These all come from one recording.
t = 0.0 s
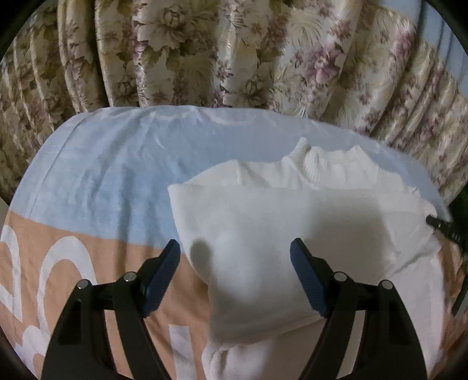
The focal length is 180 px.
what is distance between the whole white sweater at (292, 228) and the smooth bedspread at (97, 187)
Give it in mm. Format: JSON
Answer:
{"result_mm": 213}
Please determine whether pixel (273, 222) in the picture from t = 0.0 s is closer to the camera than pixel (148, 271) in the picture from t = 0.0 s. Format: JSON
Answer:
{"result": false}
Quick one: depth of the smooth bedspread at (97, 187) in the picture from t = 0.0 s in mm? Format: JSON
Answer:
{"result_mm": 162}
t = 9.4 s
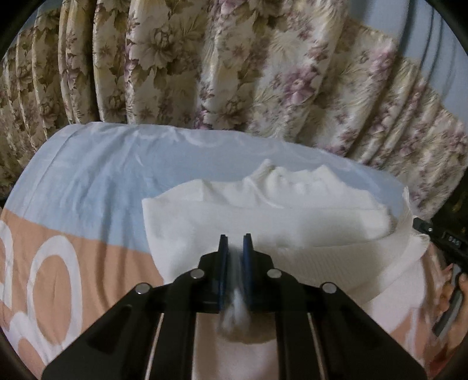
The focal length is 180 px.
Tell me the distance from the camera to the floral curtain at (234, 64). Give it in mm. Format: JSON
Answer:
{"result_mm": 382}
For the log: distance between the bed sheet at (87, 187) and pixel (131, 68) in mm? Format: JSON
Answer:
{"result_mm": 318}
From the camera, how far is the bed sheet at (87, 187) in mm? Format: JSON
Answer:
{"result_mm": 186}
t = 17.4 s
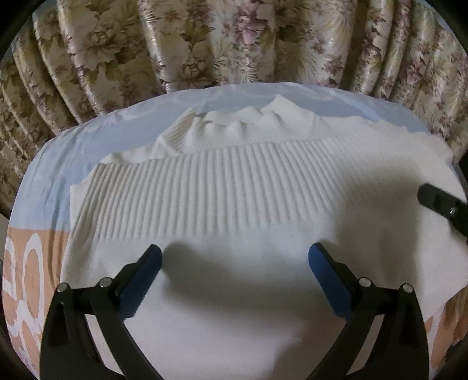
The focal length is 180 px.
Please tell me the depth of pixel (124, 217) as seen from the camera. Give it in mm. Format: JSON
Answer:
{"result_mm": 134}
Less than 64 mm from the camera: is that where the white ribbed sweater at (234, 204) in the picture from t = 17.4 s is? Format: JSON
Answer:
{"result": false}
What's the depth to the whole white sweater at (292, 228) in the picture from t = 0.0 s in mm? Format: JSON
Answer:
{"result_mm": 153}
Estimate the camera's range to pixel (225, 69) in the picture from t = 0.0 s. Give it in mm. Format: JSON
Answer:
{"result_mm": 376}
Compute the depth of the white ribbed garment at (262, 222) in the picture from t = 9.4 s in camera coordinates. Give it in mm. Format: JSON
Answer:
{"result_mm": 194}
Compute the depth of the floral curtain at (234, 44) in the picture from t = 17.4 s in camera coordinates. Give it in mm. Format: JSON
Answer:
{"result_mm": 316}
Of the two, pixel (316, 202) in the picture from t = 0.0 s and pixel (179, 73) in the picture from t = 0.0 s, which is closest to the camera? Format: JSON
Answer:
{"result": "pixel (316, 202) in the picture from t = 0.0 s"}
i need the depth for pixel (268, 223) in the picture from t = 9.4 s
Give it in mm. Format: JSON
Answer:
{"result_mm": 193}
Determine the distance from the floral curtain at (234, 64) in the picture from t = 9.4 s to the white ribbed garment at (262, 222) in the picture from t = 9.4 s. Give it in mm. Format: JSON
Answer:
{"result_mm": 411}
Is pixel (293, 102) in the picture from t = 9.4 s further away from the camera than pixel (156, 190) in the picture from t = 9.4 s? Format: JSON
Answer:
{"result": true}
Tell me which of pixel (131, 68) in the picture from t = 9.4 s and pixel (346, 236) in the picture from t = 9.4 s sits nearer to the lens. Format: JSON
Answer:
{"result": "pixel (346, 236) in the picture from t = 9.4 s"}
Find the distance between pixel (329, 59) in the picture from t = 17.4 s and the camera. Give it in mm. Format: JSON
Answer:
{"result_mm": 306}
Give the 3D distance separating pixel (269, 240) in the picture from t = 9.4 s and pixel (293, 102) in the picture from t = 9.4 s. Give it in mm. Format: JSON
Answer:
{"result_mm": 379}
